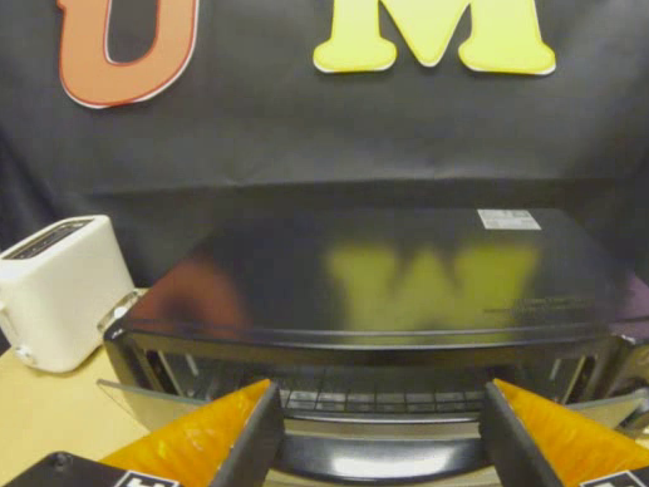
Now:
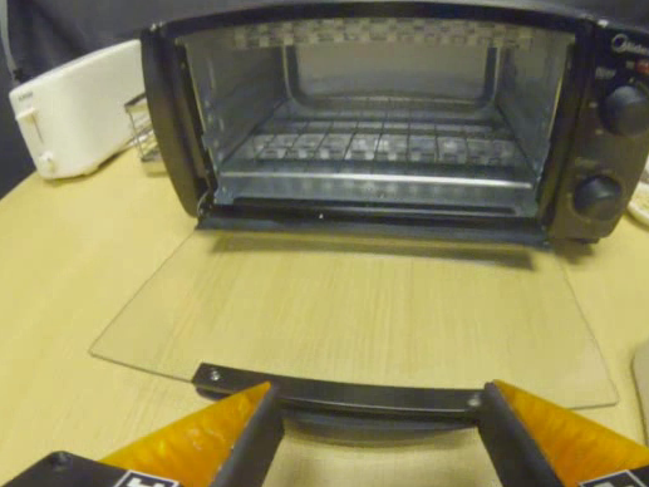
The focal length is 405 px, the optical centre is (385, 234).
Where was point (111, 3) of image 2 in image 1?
[77, 153]
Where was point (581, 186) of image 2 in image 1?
hidden
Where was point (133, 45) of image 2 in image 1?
[103, 224]
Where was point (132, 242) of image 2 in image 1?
hidden
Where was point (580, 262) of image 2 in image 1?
out of view
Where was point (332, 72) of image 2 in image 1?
hidden
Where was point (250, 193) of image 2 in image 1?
hidden
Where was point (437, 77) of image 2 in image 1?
hidden
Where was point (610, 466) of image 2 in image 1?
on the gripper
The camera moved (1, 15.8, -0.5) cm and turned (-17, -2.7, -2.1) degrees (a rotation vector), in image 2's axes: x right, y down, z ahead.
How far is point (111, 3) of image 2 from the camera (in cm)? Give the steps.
Same point in image 1: (77, 153)
Lens distortion: too large to triangulate
Depth by eye ≈ 47.3 cm
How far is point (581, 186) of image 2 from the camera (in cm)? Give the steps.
Same point in image 1: hidden, so can't triangulate
Depth by eye ≈ 25.6 cm
